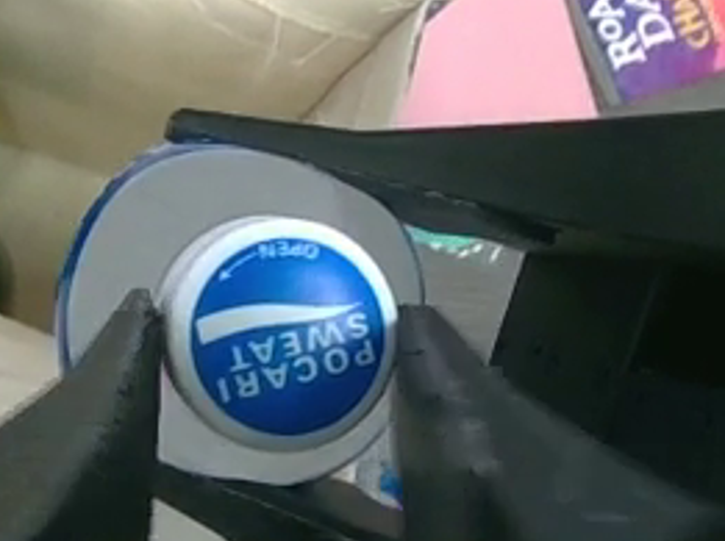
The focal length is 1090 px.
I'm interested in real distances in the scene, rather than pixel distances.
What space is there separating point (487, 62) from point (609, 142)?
0.502 meters

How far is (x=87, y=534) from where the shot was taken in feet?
0.269

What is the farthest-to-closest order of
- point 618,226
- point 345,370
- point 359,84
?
point 359,84
point 618,226
point 345,370

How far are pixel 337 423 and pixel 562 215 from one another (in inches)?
2.01

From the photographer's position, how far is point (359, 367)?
0.444 ft

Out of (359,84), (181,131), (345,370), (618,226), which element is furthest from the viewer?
(359,84)

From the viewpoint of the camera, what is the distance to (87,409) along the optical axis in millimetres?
100

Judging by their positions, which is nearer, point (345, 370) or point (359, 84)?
point (345, 370)

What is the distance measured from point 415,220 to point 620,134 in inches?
2.45

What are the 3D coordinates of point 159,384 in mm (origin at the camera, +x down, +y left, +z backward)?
(13, 24, -127)

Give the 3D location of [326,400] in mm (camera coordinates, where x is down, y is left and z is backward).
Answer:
(16, 5, -135)

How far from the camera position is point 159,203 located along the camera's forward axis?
171 millimetres

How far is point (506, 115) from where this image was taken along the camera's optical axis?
648 mm

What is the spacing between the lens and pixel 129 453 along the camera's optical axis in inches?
4.02

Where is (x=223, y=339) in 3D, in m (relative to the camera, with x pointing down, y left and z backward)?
(0.008, 0.017, -0.133)

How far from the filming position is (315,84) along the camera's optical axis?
0.347 metres

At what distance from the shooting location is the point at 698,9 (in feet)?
2.297

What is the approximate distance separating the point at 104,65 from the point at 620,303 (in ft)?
0.905

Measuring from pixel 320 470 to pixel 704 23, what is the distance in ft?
2.063

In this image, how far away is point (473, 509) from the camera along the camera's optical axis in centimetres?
8.8

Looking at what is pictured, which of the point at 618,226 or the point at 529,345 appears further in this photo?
the point at 529,345

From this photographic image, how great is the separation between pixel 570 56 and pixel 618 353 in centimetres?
51.0

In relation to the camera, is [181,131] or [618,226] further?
[181,131]
